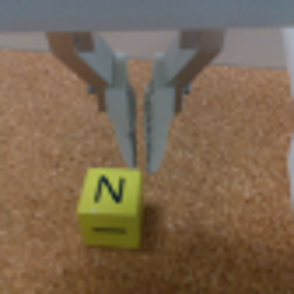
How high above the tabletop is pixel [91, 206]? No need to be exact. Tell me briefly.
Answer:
Its height is 3 cm.
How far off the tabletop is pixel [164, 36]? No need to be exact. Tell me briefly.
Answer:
Its height is 2 cm.
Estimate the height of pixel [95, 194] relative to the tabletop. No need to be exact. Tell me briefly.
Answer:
Its height is 3 cm.
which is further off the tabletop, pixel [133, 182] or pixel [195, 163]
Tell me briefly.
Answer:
Pixel [133, 182] is higher.
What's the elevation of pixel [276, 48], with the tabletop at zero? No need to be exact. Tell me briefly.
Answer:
Its height is 2 cm.
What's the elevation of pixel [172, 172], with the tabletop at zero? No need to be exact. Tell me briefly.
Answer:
It's 0 cm up.
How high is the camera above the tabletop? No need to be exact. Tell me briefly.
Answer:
The camera is at 20 cm.
